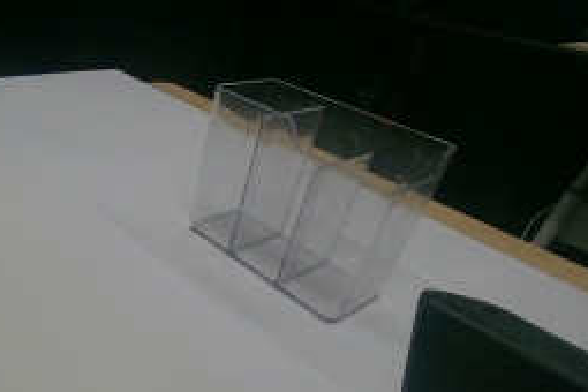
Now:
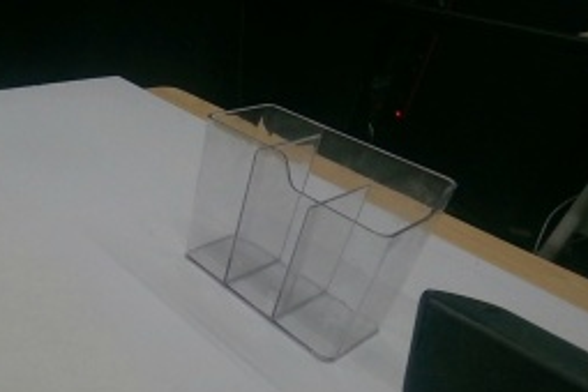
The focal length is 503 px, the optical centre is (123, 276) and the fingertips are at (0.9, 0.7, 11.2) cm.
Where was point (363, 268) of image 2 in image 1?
[362, 243]
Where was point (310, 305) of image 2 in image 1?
[312, 273]
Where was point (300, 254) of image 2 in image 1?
[302, 229]
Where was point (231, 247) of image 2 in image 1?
[235, 221]
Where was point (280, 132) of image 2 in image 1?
[284, 107]
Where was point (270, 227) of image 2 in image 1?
[272, 205]
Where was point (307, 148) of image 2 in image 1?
[312, 118]
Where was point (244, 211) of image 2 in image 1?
[248, 188]
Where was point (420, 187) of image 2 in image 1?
[420, 155]
